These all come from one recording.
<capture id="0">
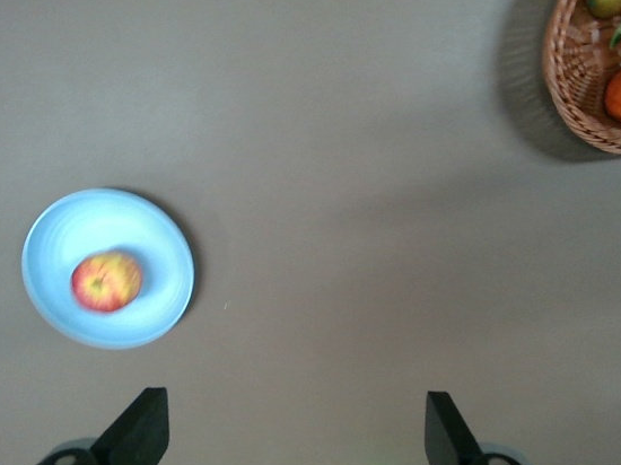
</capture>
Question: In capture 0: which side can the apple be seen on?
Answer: left

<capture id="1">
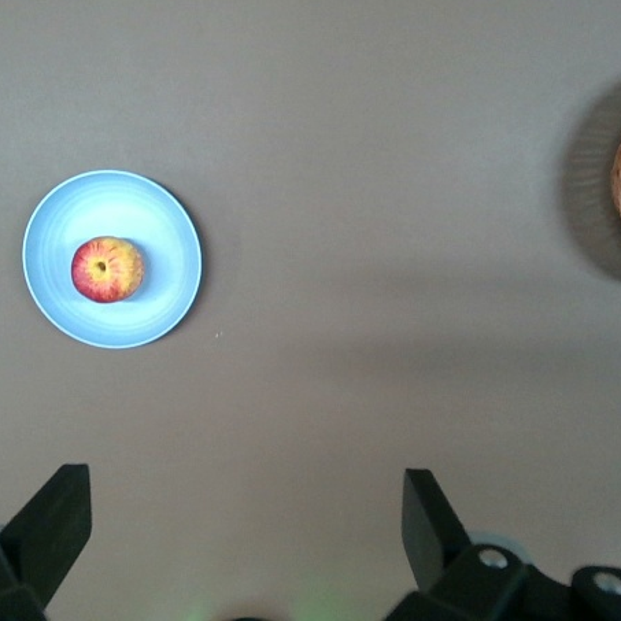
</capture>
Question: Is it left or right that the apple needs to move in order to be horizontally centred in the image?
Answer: right

